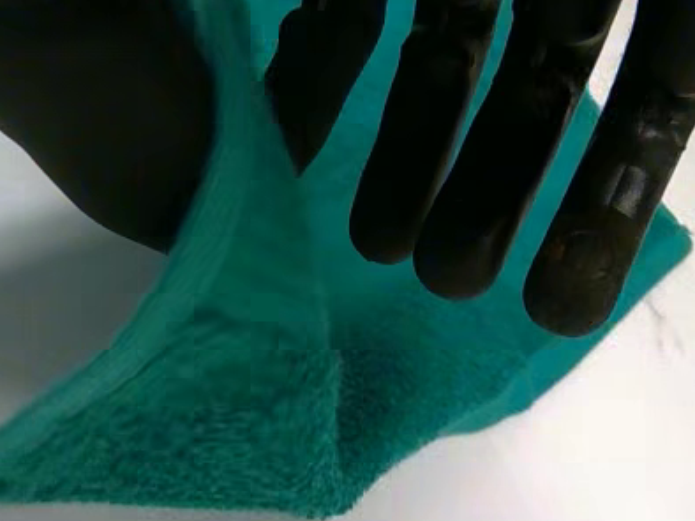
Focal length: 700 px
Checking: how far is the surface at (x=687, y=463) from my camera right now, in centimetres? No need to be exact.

about 31 cm

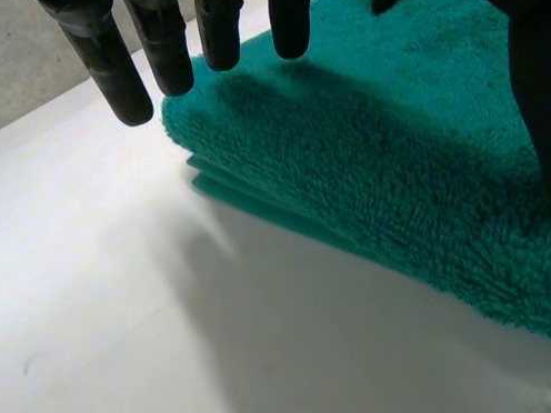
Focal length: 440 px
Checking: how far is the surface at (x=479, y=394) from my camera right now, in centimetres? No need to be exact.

about 10 cm

